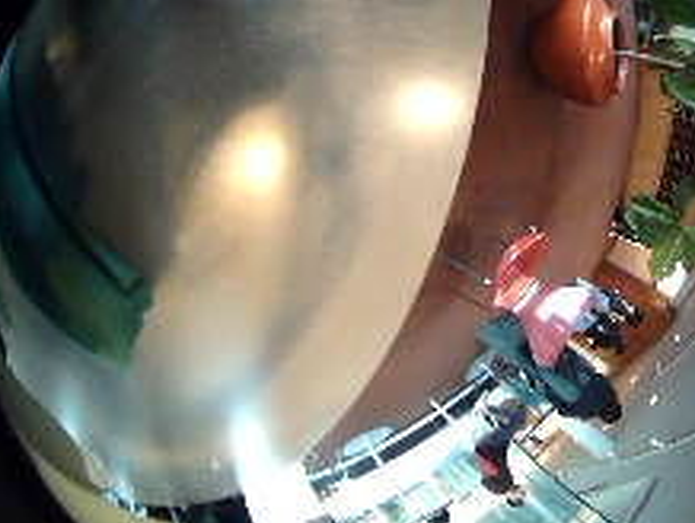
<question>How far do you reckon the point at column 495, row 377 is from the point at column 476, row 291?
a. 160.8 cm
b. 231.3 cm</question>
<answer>a. 160.8 cm</answer>
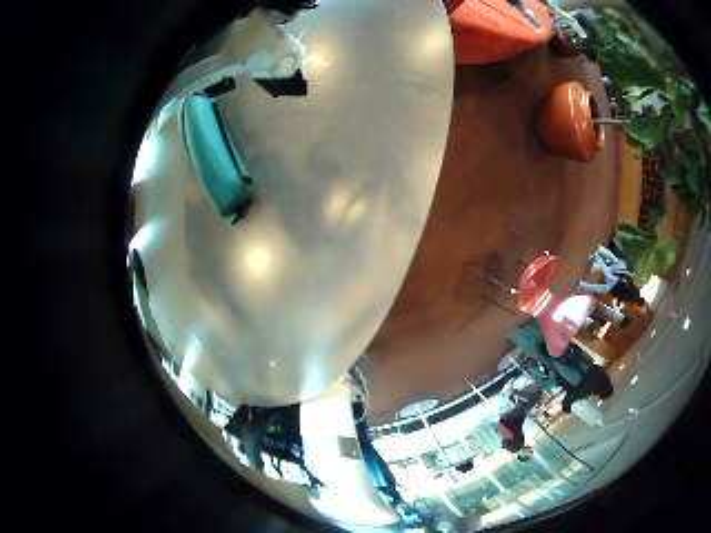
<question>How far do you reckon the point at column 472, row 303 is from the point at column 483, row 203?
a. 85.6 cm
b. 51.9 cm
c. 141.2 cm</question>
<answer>a. 85.6 cm</answer>
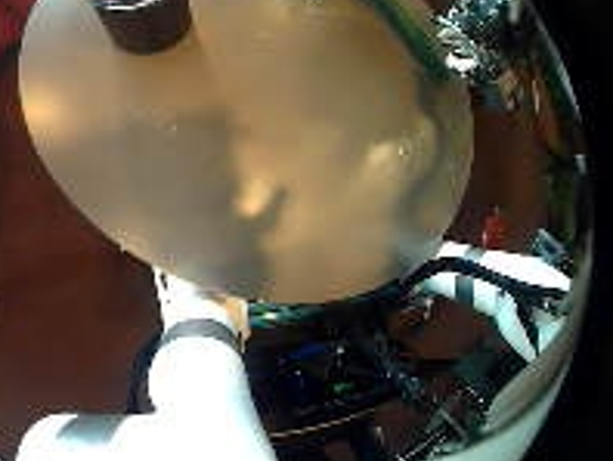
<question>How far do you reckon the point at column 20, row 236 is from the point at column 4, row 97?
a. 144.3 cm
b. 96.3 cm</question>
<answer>b. 96.3 cm</answer>
